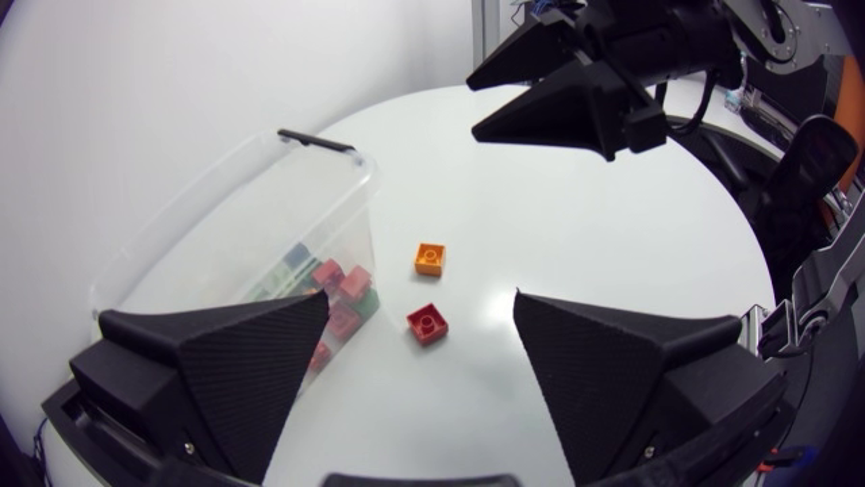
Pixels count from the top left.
Ignore everything else; how wide is the red brick at (429, 322)? Measure in centimeters. Roughly is fine. Use a full sentence.

Measured across, the red brick at (429, 322) comes to 4 cm.

How far away does the container at (257, 203) sit from the point where this was shot? Measure in centimeters. Roughly is fine. Use a full sentence.

The depth of the container at (257, 203) is 32 cm.

